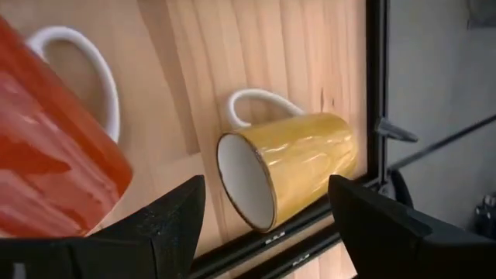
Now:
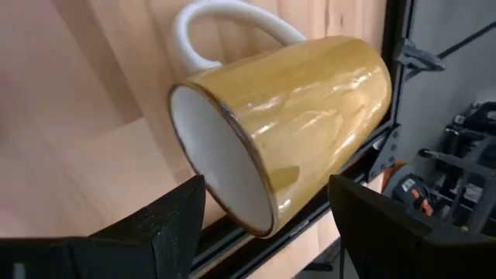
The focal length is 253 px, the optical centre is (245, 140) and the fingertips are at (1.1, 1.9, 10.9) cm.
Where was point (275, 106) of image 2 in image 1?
[282, 149]
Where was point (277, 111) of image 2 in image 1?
[283, 153]
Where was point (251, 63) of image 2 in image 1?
[269, 124]
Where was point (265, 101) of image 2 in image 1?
[276, 146]
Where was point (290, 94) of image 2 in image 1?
[292, 143]
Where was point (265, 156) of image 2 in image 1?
[272, 178]
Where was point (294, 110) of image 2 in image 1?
[293, 153]
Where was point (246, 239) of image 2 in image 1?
[262, 254]
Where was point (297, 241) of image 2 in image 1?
[299, 271]
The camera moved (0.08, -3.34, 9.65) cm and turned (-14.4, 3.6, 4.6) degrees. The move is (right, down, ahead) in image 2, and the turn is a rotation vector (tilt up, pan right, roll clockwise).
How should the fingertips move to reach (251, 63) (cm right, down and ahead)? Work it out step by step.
Same point in image 1: (269, 124)
Lens distortion: small
Corrected for the turn = (269, 124) rotated by (14.4, -3.6, -4.6) degrees = (250, 57)
Disparity in y = 57 − 63 = -6 px, too small to triangulate
Estimated depth ≈ 12.0 cm
Right of the camera = (x − centre x) × depth ÷ focal length = (251 − 245) × 12.0 ÷ 253 = 0.3 cm
Down from the camera = (y − centre y) × depth ÷ focal length = (63 − 140) × 12.0 ÷ 253 = -3.7 cm
From the fingertips = (right, down, depth) − fingertips = (0.3, -3.7, 12.0) − (1.1, 1.9, 10.9) = (-0.8, -5.6, 1.1) cm
Between the fingers? no
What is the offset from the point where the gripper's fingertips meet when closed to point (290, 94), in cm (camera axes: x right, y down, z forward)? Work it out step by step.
Same point in image 1: (292, 143)
Lens distortion: small
Corrected for the turn = (292, 143) rotated by (14.4, -3.6, -4.6) degrees = (274, 75)
Disparity in y = 75 − 94 = -19 px
Pixels from centre = 75 − 140 = -65 px
Depth = (focal length × move down − pixels from centre × move ahead) ÷ disparity = (253 × (-3.34) − (-65) × 9.65) ÷ (-19) = (-845.02 − (-627.25)) ÷ (-19) = -217.77 ÷ (-19) = 11.5 cm
Right of the camera = (x − centre x) × depth ÷ focal length = (290 − 245) × 11.5 ÷ 253 = 2.0 cm
Down from the camera = (y − centre y) × depth ÷ focal length = (94 − 140) × 11.5 ÷ 253 = -2.1 cm
From the fingertips = (right, down, depth) − fingertips = (2.0, -2.1, 11.5) − (1.1, 1.9, 10.9) = (0.9, -4.0, 0.6) cm
Between the fingers? no
